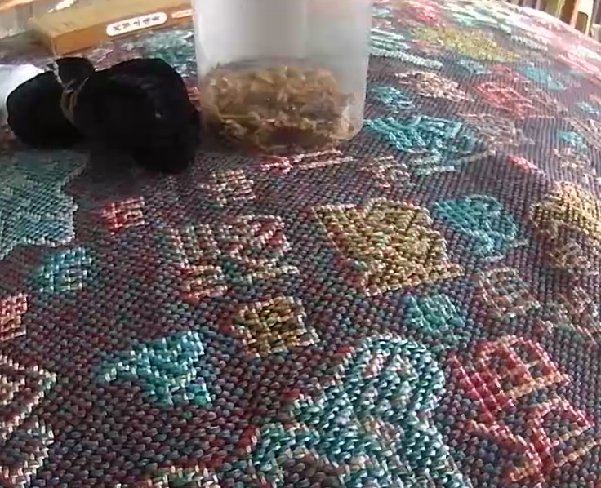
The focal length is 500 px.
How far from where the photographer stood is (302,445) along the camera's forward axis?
118mm

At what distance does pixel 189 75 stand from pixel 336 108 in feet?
0.402

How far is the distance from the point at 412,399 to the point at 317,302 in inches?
1.73

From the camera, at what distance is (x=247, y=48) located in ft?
0.685

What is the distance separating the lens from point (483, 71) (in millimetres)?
358

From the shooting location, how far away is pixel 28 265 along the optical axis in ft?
0.550

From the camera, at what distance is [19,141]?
244mm

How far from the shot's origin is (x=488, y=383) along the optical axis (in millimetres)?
137

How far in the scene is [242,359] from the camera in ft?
0.456

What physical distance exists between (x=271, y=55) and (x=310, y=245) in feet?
0.296

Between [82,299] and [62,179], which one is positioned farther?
[62,179]

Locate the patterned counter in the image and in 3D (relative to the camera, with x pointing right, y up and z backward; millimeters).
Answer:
(340, 325), at (12, -24, -150)

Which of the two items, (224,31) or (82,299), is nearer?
(82,299)

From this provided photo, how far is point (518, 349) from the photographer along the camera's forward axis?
14.7 centimetres

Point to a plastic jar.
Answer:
[283, 23]

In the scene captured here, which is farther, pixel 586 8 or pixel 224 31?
pixel 586 8

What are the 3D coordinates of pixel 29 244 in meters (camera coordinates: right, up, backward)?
(-0.104, 0.004, -0.177)

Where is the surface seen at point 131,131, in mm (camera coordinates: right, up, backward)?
(-68, 49, -199)

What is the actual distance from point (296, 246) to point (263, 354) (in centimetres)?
4.9
